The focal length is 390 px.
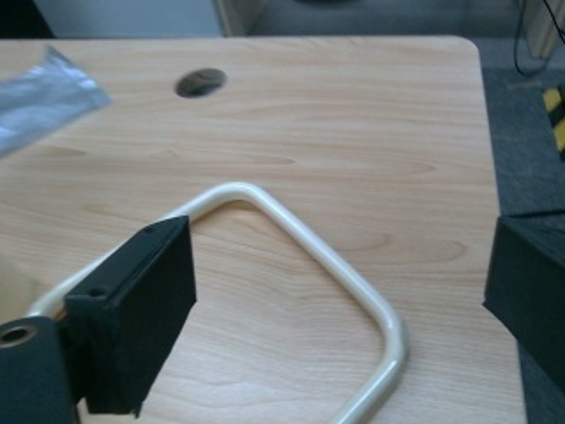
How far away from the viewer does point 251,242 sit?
0.239 m

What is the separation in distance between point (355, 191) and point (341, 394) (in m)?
0.125

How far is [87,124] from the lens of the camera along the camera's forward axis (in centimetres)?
35.3

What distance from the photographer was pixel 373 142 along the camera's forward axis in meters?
0.278

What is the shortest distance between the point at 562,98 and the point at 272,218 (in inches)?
49.63

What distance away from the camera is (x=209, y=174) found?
285mm

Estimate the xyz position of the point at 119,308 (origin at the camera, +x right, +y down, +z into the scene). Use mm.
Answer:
(-27, 16, 66)

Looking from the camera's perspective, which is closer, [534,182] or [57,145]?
[57,145]

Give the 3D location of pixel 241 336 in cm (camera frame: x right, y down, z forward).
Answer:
(-2.1, 6.5, 20.2)

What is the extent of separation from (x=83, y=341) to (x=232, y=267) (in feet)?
0.538

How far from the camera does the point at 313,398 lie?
0.178 metres

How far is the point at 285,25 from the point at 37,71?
1.453m

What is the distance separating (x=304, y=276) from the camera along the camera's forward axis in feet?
0.715

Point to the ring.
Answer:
[288, 219]

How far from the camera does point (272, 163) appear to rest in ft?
0.922

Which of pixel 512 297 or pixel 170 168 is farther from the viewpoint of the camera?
pixel 170 168

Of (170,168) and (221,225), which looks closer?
(221,225)

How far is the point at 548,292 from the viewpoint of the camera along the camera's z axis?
73 mm
